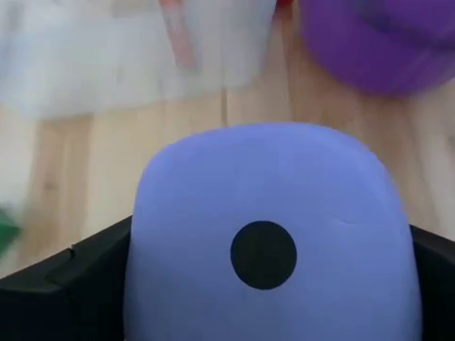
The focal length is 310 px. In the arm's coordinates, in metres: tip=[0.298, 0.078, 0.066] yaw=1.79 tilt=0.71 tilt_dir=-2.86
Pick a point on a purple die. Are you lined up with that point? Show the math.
Purple die: at (271, 238)
Where the gripper would land if it went straight down: (263, 224)
Offset right in the image ≈ 0.000 m
Offset up in the image ≈ -0.009 m
Image right, in the arm's axes = (cos(yaw), sin(yaw)) = (cos(1.79), sin(1.79)) = (-0.217, 0.976)
Image up, in the arm's axes = (-sin(yaw), cos(yaw)) = (-0.976, -0.217)
Move = offset right · image right + offset up · image up = 0.000 · (-0.217, 0.976) + (-0.009) · (-0.976, -0.217) = (0.009, 0.002) m
New position = tip + move = (0.298, 0.078) + (0.009, 0.002) = (0.307, 0.080) m
Distance to move = √(0.009² + 0.002²) = 0.009 m
Lined up (within 0.02 m)? 0.009 < 0.02, so yes
